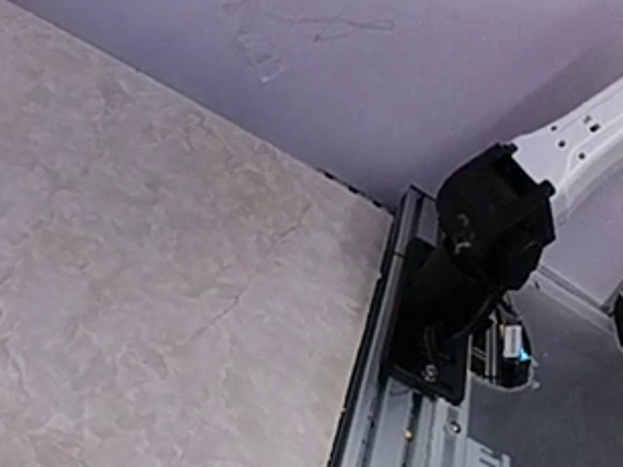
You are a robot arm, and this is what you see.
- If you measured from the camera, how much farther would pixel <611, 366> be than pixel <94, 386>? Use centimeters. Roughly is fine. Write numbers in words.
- Thirty-one centimetres
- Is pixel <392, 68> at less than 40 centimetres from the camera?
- No
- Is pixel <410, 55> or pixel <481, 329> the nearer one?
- Pixel <481, 329>
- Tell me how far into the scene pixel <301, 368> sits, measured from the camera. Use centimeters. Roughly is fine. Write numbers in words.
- Forty-eight centimetres
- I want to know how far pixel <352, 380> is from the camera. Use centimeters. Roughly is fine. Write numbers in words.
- Fifty-one centimetres
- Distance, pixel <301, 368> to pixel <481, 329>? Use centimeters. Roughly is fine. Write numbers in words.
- Twenty-one centimetres
